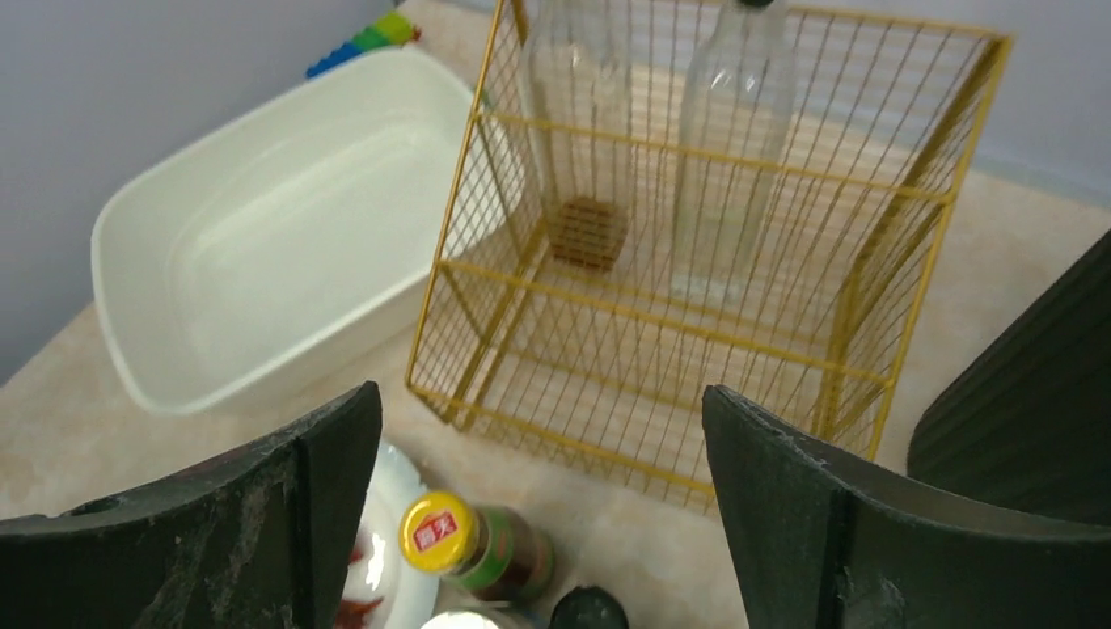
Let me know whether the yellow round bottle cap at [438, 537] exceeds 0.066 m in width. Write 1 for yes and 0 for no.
0
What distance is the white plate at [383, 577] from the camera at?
about 15.8 in
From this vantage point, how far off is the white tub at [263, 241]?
about 22.4 in
